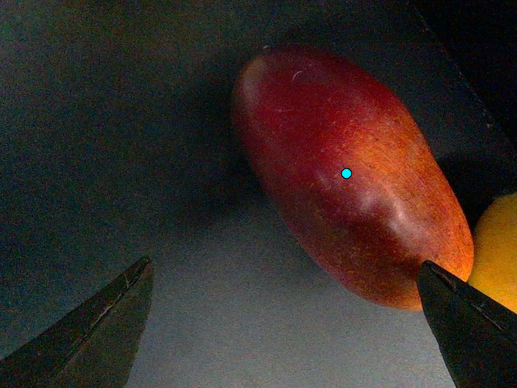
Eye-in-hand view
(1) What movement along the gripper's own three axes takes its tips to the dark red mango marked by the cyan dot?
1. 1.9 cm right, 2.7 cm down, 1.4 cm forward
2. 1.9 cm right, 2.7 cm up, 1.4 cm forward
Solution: 2
